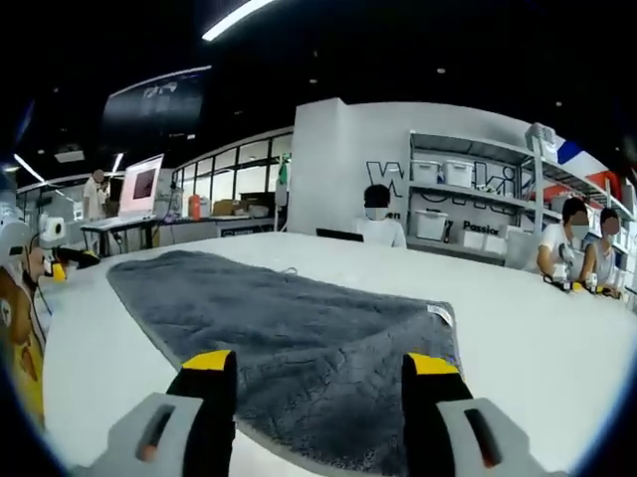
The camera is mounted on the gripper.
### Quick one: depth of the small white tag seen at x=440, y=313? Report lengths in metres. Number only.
0.272

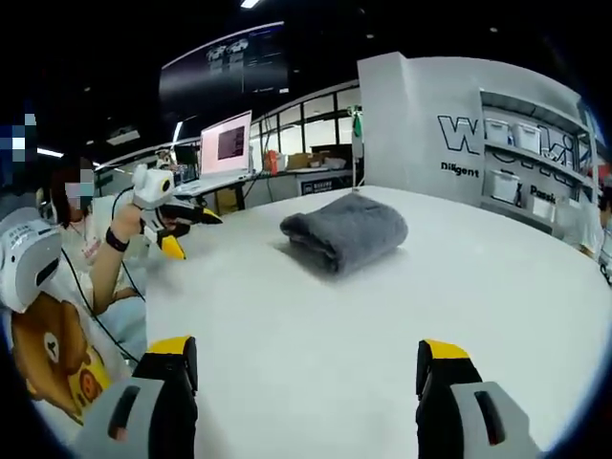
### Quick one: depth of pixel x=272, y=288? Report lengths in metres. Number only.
0.290

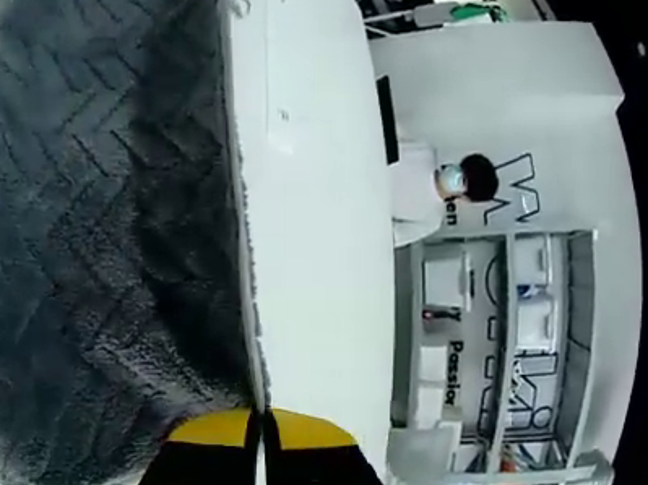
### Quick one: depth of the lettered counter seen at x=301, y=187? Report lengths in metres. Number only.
0.396

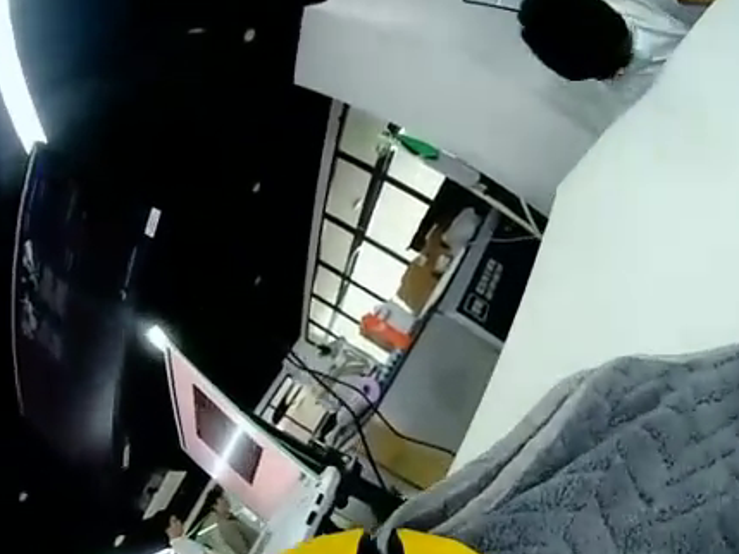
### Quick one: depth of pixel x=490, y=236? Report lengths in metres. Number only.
2.199

